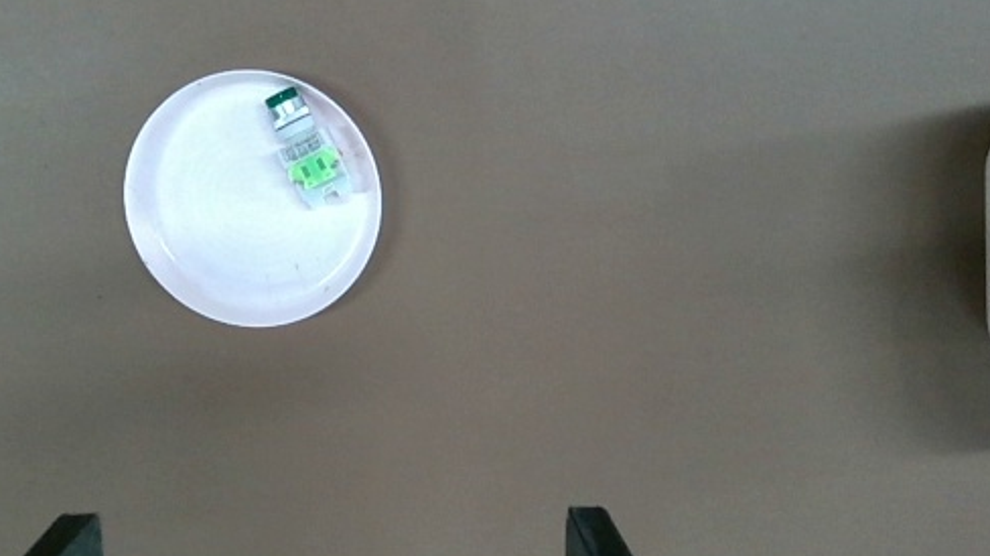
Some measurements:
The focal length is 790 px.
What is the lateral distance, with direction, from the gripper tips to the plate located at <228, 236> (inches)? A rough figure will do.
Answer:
4 to the left
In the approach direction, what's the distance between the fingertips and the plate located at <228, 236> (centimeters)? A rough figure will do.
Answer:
42
